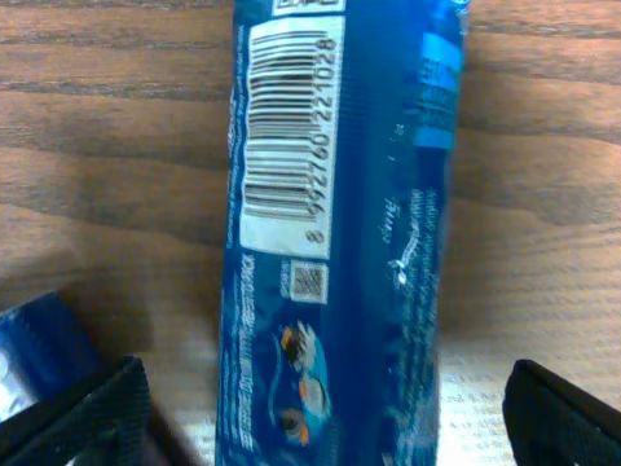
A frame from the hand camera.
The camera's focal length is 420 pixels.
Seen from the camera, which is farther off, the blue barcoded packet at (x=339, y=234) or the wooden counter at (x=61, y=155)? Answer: the wooden counter
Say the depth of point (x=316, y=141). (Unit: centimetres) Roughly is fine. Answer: 6 cm
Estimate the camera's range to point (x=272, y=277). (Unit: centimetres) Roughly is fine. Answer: 7 cm
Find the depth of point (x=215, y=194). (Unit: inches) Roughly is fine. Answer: 4 in
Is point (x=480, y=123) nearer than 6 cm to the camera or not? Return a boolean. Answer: false
